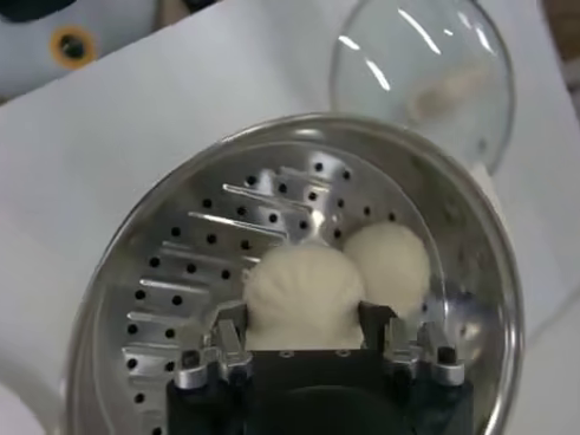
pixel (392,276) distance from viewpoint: 29.1 cm.
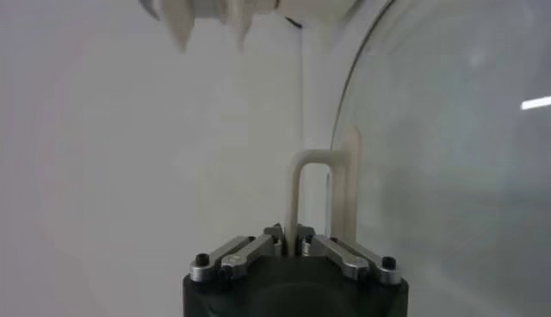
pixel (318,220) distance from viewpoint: 47.7 cm.
